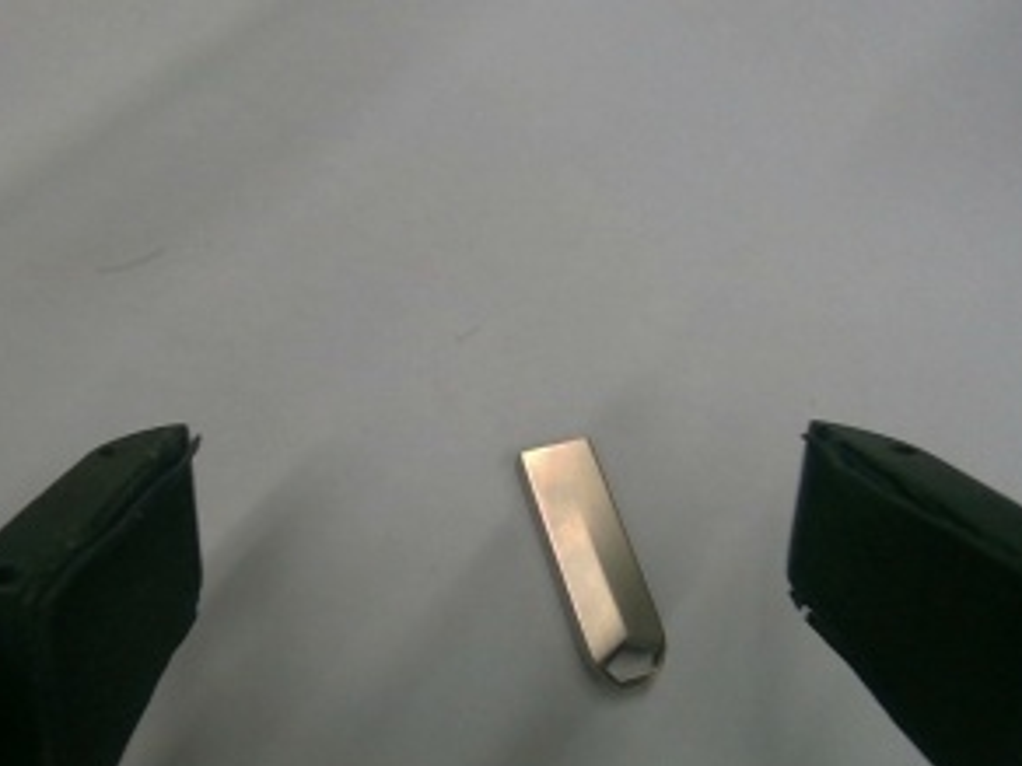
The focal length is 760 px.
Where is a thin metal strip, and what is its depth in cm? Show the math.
Location: (603, 585)
Endpoints: (555, 444), (638, 681)
Apparent size = √((638 - 555)² + (681 - 444)²) = 251 px
Actual size ≈ 3.9 cm
Distance = focal length × actual size / apparent size = 760 × 3.9 / 251 = 11.8 cm
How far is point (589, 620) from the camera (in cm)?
11.4
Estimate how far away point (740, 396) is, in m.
0.134
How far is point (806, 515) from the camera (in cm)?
9.0
